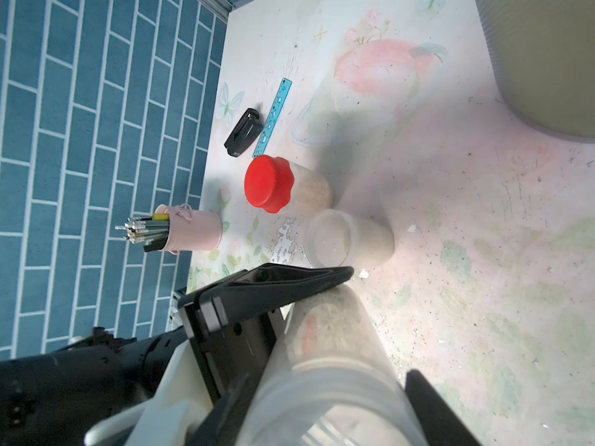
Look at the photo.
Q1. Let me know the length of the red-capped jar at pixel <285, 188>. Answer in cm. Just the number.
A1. 13.5

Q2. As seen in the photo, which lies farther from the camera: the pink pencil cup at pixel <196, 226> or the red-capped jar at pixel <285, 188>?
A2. pink pencil cup

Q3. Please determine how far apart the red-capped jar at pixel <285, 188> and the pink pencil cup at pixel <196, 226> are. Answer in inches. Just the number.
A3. 12.8

